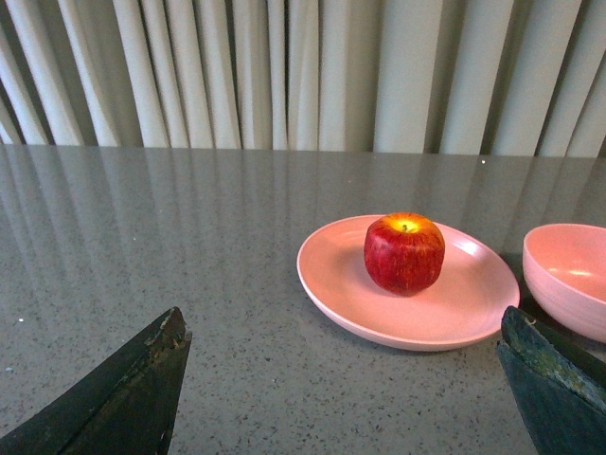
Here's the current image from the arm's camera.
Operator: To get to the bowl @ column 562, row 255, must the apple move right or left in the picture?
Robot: Right.
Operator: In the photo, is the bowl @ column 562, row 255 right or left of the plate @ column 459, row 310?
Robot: Right.
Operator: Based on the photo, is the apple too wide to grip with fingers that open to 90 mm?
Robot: No.
